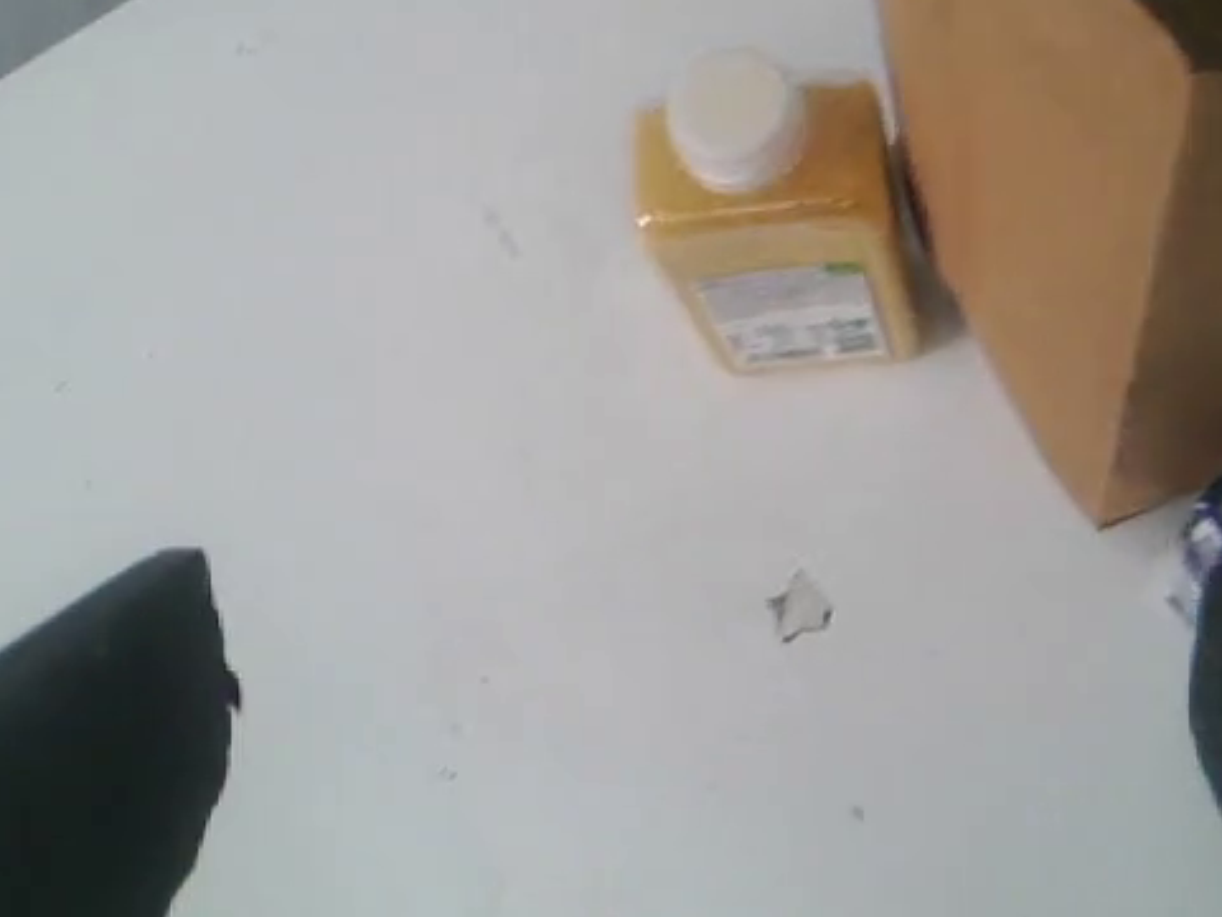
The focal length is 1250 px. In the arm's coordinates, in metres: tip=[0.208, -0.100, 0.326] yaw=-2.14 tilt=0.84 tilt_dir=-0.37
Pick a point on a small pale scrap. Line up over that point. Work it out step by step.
Small pale scrap: at (796, 610)
Spot straight below the gripper: (921, 841)
Gap right in the image ≈ -0.039 m
Gap up in the image ≈ 0.075 m
Image right, in the arm's axes = (cos(yaw), sin(yaw)) = (cos(-2.14), sin(-2.14)) = (-0.539, -0.842)
Image up, in the arm's axes = (-sin(yaw), cos(yaw)) = (0.842, -0.539)
Move = gap right × image right + gap up × image up = -0.039 × (-0.539, -0.842) + 0.075 × (0.842, -0.539) = (0.084, -0.008) m
Goal = tip + move = (0.208, -0.100) + (0.084, -0.008) = (0.292, -0.108) m
Distance to move = √(0.084² + (-0.008)²) = 0.084 m
Lined up before moving (within 0.02 m)? 0.084 ≥ 0.02, so no
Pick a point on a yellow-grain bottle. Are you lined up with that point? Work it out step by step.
Yellow-grain bottle: at (765, 219)
Spot straight below the gripper: (921, 841)
Gap right in the image ≈ -0.026 m
Gap up in the image ≈ 0.165 m
Image right, in the arm's axes = (cos(yaw), sin(yaw)) = (cos(-2.14), sin(-2.14)) = (-0.539, -0.842)
Image up, in the arm's axes = (-sin(yaw), cos(yaw)) = (0.842, -0.539)
Move = gap right × image right + gap up × image up = -0.026 × (-0.539, -0.842) + 0.165 × (0.842, -0.539) = (0.153, -0.067) m
Goal = tip + move = (0.208, -0.100) + (0.153, -0.067) = (0.361, -0.167) m
Distance to move = √(0.153² + (-0.067)²) = 0.167 m
Lined up (within 0.02 m)? 0.167 ≥ 0.02, so no
